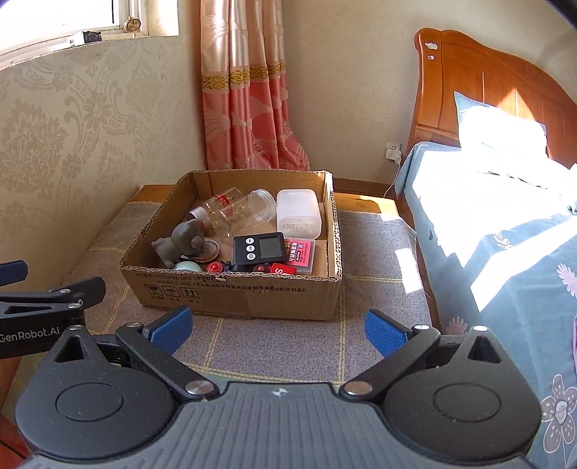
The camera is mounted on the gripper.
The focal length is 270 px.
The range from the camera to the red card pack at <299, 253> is 36.1 cm.
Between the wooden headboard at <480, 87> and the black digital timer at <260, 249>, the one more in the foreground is the black digital timer.
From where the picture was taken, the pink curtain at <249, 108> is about 86.5 cm away.
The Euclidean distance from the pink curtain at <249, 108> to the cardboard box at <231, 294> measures 79.6 cm.
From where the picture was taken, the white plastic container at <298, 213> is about 38.0 cm away.
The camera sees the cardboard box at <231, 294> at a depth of 28.7 cm.
